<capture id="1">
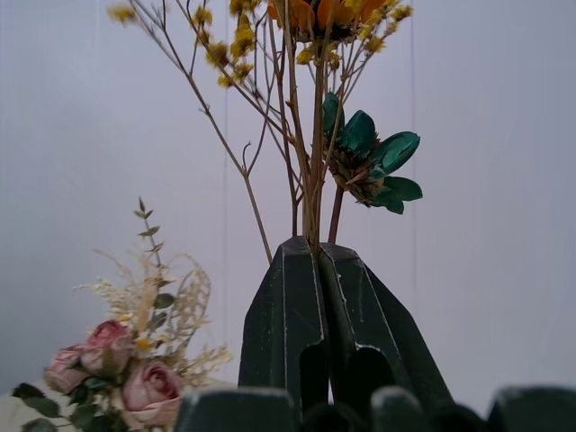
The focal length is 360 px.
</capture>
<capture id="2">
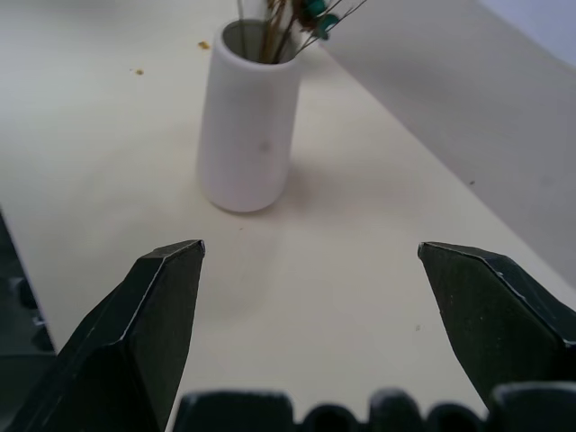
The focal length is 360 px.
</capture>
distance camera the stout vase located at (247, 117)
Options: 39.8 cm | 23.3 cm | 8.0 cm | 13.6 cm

23.3 cm

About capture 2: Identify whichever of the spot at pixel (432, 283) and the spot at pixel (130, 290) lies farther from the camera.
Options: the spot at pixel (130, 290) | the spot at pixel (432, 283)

the spot at pixel (432, 283)

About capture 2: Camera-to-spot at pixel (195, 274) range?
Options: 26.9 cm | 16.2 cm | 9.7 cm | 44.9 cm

9.7 cm

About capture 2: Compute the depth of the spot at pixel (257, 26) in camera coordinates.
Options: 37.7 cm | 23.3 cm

23.3 cm

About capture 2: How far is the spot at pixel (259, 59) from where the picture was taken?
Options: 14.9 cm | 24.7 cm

24.7 cm

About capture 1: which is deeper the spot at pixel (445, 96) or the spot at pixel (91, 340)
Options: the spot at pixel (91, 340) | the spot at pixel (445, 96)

the spot at pixel (445, 96)

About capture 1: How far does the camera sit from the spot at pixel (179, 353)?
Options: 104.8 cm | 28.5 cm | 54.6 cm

28.5 cm

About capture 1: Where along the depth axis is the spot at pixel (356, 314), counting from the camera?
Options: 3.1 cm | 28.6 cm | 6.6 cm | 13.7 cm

6.6 cm

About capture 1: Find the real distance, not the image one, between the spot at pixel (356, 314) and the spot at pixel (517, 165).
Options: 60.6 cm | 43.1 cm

60.6 cm

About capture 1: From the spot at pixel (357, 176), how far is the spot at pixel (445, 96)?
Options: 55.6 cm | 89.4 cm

55.6 cm

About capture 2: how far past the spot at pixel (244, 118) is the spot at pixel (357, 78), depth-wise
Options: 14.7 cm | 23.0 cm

23.0 cm

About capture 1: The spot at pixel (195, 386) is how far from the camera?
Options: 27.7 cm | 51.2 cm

27.7 cm

